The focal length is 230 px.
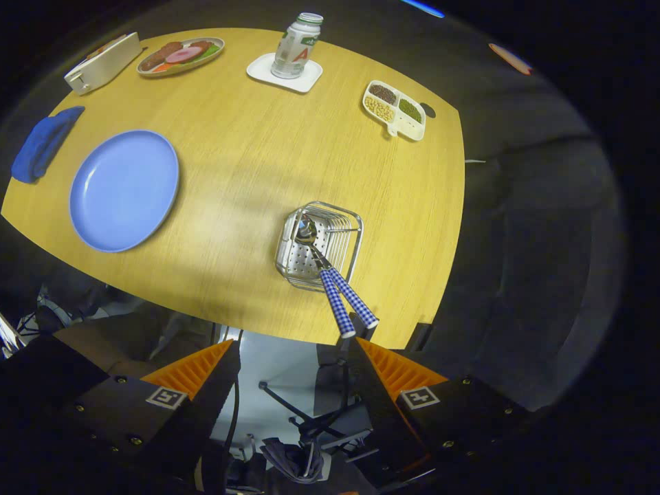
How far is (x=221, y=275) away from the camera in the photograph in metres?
0.29

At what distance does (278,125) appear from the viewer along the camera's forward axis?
0.999ft

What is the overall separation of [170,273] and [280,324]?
188 mm

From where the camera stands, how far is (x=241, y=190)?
291 millimetres

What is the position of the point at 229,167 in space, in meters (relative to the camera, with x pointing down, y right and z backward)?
(-0.135, -0.140, -0.282)

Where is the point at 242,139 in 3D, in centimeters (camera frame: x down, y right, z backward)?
(-19.0, -12.5, -28.6)

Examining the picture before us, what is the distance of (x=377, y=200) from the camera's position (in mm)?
370

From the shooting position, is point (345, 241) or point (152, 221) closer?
point (152, 221)

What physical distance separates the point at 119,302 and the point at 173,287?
0.75 meters

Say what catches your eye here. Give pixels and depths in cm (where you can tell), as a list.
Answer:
- bottle (297, 45)
- wooden table (251, 171): 29.5 cm
- bare blue plate (124, 190): 21.7 cm
- wire cutlery holder (322, 246)
- fork (355, 304)
- folded blue cloth (44, 143)

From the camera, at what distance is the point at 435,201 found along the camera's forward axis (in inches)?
16.64

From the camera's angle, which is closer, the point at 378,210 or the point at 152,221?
the point at 152,221

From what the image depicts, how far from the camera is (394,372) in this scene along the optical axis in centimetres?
9.5

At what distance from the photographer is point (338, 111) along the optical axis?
0.34m

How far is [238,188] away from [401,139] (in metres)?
0.33

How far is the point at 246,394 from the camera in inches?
36.66

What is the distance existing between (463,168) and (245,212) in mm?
521

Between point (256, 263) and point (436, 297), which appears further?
point (436, 297)
